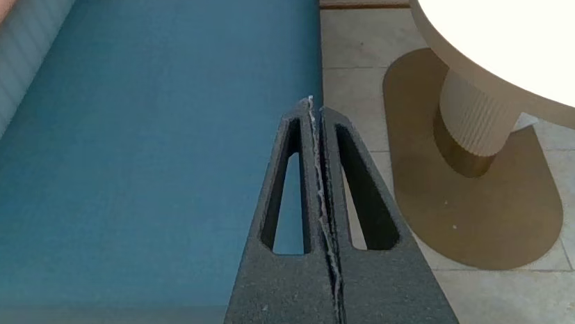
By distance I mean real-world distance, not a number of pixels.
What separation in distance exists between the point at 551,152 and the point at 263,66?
0.849 m

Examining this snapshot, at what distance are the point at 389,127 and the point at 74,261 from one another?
35.55 inches

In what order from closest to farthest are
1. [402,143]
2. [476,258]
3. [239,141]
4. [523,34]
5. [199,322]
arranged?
[523,34]
[199,322]
[239,141]
[476,258]
[402,143]

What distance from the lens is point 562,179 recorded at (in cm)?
114.2

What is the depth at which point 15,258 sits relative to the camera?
58.8 cm

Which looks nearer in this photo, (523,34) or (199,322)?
(523,34)

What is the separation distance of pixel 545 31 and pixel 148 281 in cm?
49.6

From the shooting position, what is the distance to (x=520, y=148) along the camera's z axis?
1.198m

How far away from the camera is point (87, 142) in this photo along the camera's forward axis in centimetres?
68.8

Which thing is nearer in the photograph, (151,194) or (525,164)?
(151,194)

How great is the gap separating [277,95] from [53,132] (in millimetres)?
363

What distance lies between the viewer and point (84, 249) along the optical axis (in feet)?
1.922

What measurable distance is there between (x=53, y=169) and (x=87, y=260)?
17.0cm

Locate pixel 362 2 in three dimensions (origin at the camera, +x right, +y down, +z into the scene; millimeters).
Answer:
(269, -574, 1605)

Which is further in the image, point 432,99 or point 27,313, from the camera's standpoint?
point 432,99

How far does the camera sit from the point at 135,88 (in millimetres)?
751

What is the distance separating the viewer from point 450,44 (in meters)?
0.356

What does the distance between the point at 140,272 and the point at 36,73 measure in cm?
46.3

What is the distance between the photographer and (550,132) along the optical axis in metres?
1.227

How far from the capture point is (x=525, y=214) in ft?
3.569

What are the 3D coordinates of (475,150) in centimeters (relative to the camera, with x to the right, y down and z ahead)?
(43.6, -2.8, 106.6)

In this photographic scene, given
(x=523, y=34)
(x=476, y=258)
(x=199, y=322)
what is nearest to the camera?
(x=523, y=34)

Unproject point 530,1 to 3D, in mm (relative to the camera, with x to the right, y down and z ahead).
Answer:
(210, -140, 390)
